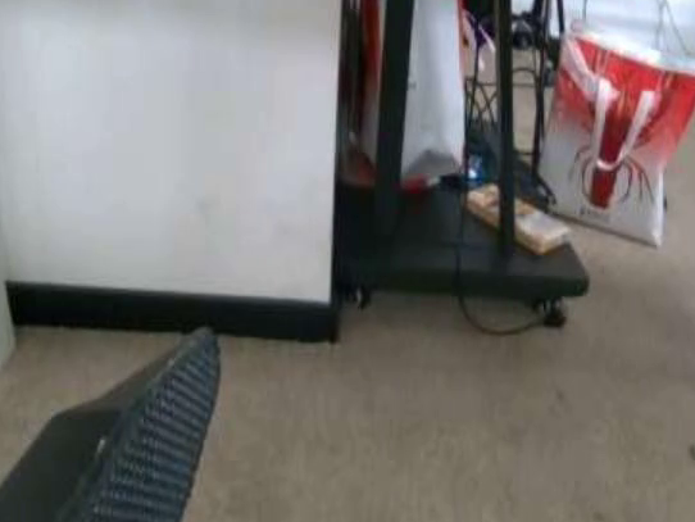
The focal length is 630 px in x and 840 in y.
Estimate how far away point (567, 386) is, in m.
0.935
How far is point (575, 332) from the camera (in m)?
1.054
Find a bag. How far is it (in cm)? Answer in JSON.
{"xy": [623, 100], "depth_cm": 128.6}
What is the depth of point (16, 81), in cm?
75.6
